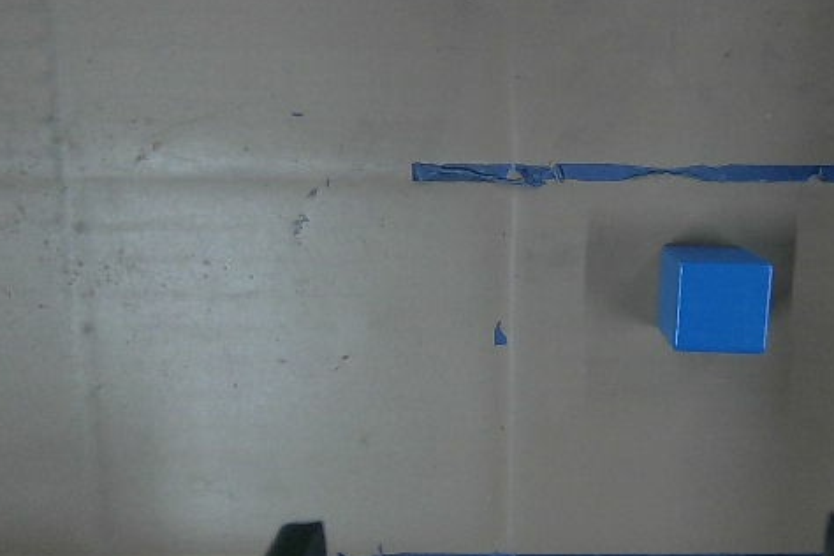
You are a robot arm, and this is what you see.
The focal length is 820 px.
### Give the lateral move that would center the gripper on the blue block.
Right by 9.2 cm

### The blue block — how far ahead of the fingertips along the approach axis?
Approximately 26.3 cm

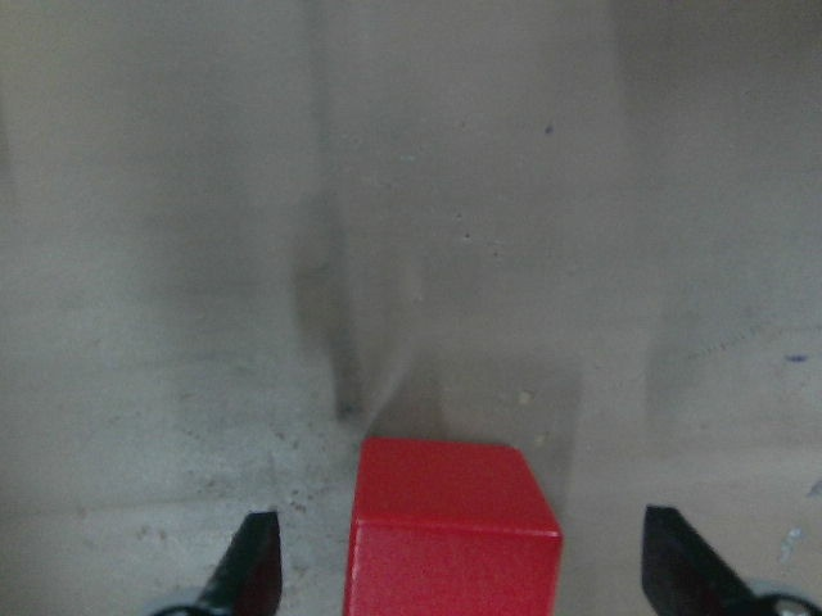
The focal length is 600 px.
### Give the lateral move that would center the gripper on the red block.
Left by 0.2 cm

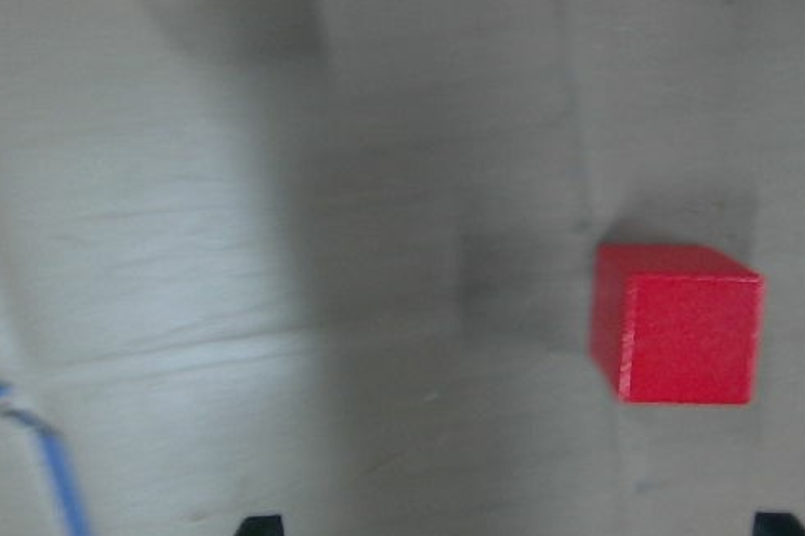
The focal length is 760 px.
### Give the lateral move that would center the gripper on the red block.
Right by 6.3 cm

